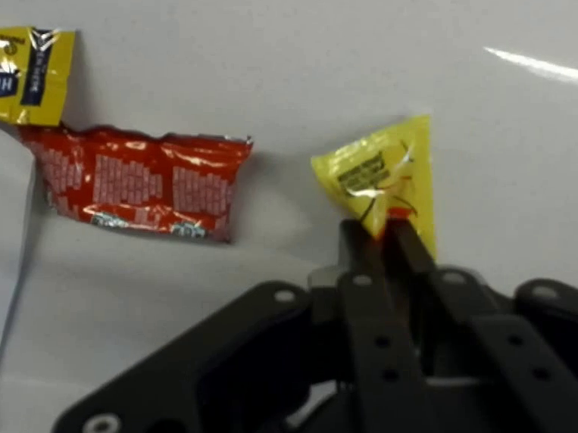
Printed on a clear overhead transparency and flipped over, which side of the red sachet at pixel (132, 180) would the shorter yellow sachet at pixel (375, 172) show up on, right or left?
left

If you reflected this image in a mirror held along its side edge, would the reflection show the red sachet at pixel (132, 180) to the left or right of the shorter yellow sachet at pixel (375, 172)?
right

